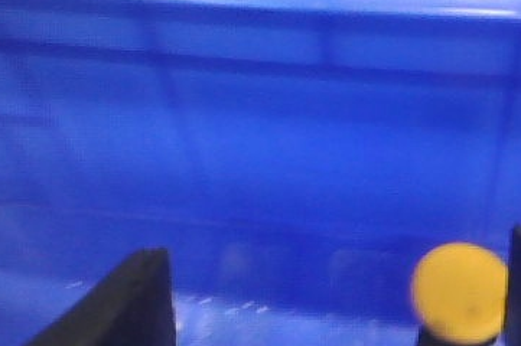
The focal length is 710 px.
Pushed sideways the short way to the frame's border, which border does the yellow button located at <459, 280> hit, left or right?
Right.
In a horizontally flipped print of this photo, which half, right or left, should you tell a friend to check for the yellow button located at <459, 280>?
Left.
